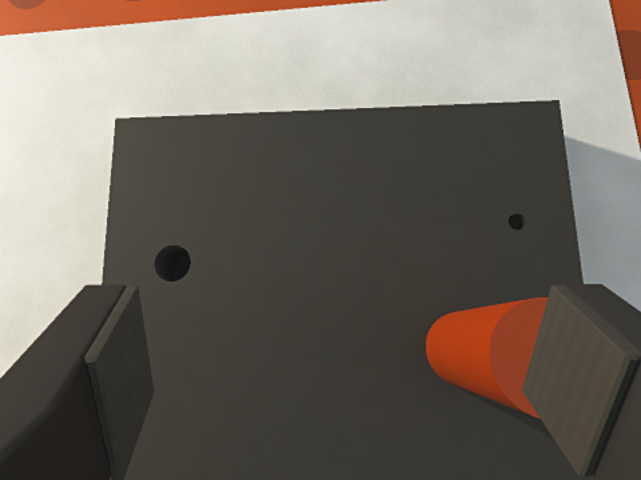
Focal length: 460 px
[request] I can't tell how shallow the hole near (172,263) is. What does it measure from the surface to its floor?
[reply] Roughly 22 mm
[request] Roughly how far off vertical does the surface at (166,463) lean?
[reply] Roughly 90 degrees
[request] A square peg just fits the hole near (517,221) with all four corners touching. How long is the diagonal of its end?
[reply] Roughly 7 mm
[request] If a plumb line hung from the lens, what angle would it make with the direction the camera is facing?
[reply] Roughly 12 degrees
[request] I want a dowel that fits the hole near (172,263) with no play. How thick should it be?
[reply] Roughly 15 mm
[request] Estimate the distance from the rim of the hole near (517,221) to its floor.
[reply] Roughly 8 mm
